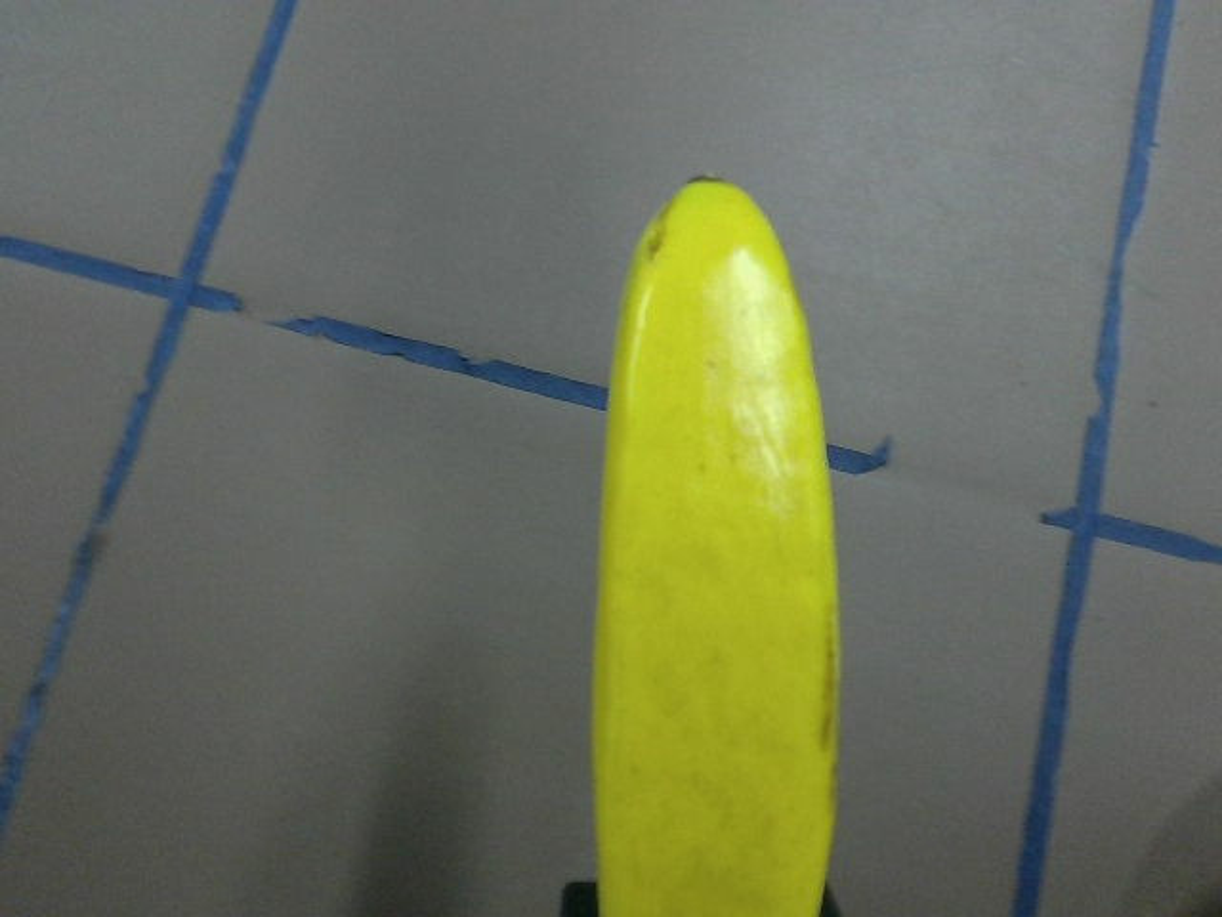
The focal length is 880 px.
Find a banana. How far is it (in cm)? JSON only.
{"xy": [718, 629], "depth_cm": 12.2}
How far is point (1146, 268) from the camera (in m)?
0.389
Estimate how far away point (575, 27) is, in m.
0.414
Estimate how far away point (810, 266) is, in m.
0.390
